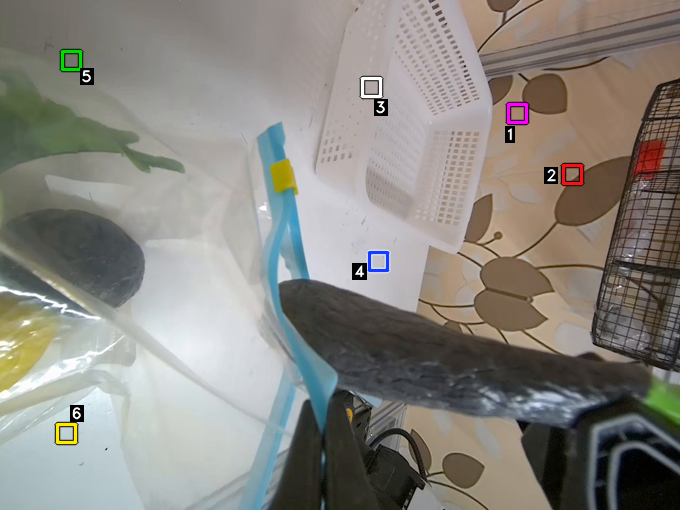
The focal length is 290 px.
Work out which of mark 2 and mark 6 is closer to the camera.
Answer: Mark 6
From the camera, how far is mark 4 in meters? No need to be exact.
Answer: 0.53 m
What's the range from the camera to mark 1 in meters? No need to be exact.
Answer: 0.66 m
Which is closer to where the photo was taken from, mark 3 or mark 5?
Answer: Mark 5
